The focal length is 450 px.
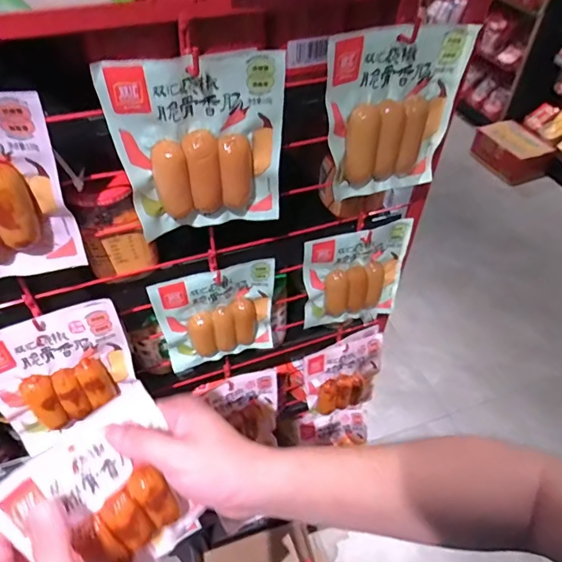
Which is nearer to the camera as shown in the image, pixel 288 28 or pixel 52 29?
pixel 52 29

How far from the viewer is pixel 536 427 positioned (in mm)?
1591

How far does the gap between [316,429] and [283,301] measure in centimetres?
33.7

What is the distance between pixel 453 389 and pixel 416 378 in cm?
13.7

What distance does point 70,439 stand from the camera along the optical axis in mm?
340

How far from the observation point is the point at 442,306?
6.459ft

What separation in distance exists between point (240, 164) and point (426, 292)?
1754 millimetres

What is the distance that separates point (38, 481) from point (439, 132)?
443mm

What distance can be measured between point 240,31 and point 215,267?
21.6 centimetres

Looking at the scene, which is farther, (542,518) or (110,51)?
(542,518)

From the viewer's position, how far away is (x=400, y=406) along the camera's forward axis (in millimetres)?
1681

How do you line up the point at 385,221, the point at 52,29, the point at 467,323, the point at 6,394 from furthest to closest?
the point at 467,323 > the point at 385,221 > the point at 6,394 > the point at 52,29

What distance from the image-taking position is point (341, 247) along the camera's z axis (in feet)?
1.67

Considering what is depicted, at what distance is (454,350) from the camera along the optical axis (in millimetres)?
1817

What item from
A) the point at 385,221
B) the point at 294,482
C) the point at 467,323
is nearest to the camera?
the point at 294,482

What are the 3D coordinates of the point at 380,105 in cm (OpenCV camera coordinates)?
(8.6, -15.2, 39.0)

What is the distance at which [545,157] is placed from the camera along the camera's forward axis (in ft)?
8.10

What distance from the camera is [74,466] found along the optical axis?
1.107 ft

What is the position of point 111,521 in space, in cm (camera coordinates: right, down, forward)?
(-12.6, 17.9, 33.7)

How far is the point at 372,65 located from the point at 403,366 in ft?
5.13

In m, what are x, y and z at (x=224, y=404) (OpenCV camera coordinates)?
(-0.078, 0.172, 0.625)

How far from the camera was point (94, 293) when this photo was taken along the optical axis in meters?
0.45

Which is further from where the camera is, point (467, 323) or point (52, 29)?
point (467, 323)
